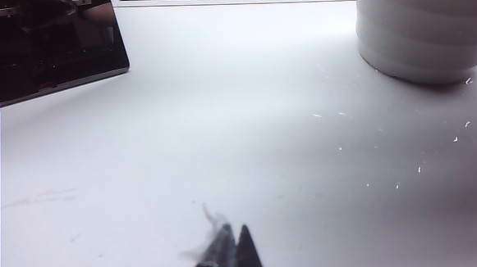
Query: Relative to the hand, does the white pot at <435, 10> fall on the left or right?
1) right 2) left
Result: 1
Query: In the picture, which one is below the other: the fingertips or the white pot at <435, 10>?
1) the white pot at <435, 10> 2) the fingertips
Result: 2
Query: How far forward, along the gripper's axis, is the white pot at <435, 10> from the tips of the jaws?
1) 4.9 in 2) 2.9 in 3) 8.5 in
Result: 3
